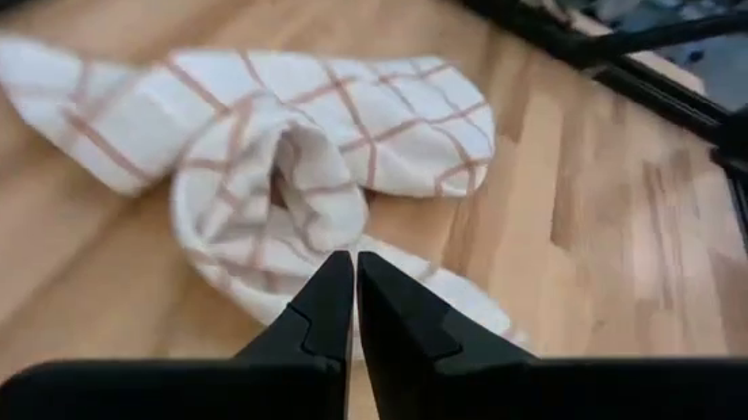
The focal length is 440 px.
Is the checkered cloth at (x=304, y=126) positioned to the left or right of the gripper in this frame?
left
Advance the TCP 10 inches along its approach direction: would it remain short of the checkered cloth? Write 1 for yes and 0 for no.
0
